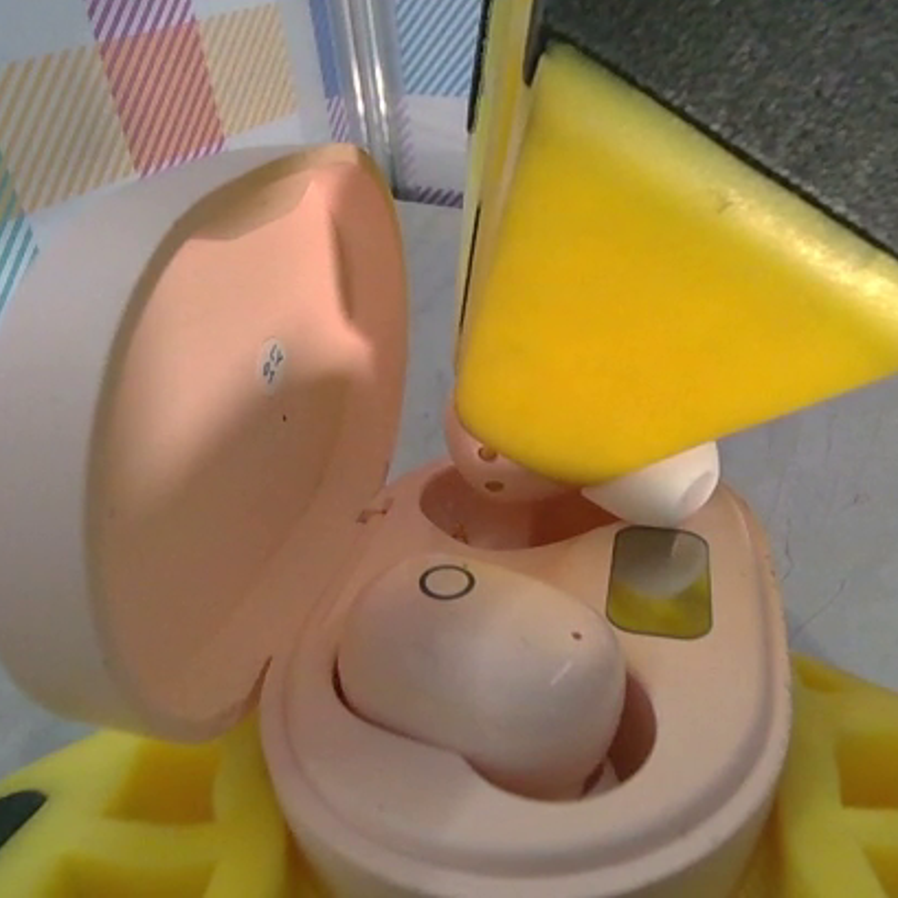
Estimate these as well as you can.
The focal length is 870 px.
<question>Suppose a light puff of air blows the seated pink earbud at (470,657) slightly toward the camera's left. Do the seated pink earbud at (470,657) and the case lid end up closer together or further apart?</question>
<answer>closer together</answer>
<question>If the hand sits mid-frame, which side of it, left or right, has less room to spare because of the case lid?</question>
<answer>left</answer>
